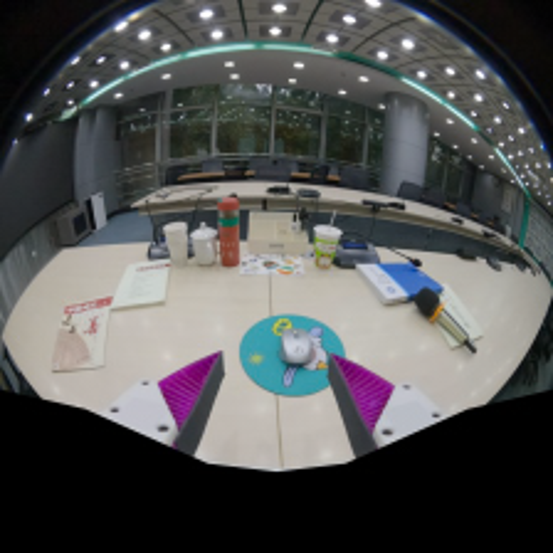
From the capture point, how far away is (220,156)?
4.502 meters

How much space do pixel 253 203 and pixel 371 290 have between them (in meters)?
1.391

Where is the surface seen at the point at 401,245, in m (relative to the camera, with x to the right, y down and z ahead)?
(1.897, -0.461, 2.890)

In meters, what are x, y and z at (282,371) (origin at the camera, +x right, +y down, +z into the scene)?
(0.011, 0.182, 0.384)

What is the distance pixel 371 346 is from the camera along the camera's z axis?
0.442m

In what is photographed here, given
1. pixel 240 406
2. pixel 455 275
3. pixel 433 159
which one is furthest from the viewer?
pixel 433 159

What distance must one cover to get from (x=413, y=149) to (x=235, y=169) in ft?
10.703

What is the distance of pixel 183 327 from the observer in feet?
1.528

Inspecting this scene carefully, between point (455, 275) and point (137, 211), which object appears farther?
point (137, 211)

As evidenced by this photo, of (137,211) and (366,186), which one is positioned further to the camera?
(137,211)

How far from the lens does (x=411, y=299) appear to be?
1.919 ft

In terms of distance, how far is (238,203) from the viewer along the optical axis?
24.43 inches

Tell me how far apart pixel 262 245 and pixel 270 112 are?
501.3 cm

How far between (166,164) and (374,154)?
542.2cm

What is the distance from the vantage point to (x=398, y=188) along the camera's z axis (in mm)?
3411

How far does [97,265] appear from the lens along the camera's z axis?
67.2cm

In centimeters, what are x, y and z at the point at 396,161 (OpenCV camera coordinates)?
(227.6, -217.7, 322.1)

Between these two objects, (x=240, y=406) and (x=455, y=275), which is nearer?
(x=240, y=406)

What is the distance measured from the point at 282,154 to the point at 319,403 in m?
5.461

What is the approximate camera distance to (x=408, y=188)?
3036 millimetres

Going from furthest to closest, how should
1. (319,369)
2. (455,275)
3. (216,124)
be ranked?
1. (216,124)
2. (455,275)
3. (319,369)

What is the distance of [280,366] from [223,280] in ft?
1.118

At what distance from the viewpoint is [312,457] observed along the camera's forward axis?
0.237m
